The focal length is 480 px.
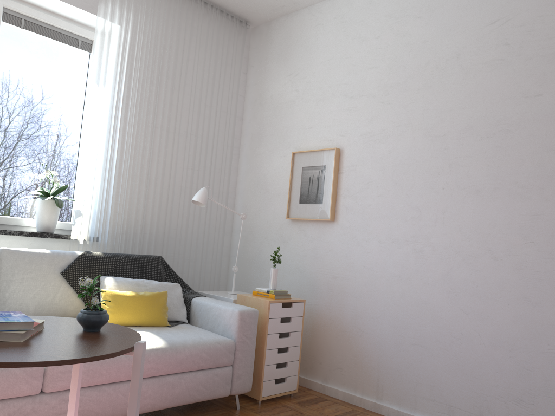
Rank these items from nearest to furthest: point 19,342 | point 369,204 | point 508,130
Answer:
point 19,342 → point 508,130 → point 369,204

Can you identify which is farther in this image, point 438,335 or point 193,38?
point 193,38

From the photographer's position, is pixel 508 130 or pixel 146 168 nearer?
pixel 508 130

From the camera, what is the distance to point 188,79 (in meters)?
3.75

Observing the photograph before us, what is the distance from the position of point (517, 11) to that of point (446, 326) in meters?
1.82

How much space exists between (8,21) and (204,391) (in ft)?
8.70

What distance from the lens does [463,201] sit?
2.78m

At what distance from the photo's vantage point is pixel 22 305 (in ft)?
8.58

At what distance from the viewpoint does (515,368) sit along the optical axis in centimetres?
250

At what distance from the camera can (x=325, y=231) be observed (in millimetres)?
3473

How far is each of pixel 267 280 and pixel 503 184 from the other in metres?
1.91

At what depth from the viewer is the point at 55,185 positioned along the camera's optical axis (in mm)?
3325

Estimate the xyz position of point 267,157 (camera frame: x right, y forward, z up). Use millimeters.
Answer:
(-83, 3985, 490)

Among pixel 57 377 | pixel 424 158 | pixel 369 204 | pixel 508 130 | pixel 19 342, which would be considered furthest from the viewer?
pixel 369 204

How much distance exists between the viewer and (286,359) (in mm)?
3108

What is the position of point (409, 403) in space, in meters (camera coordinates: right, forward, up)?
(0.79, 2.88, -1.12)

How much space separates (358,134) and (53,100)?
7.03ft

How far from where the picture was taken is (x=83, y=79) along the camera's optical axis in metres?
3.50

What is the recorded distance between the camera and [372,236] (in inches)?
126

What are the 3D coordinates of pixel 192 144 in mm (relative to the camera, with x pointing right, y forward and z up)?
(-674, 3795, 565)

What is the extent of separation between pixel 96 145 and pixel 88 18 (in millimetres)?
910

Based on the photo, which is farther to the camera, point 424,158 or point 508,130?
point 424,158

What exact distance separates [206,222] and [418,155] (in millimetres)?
1772
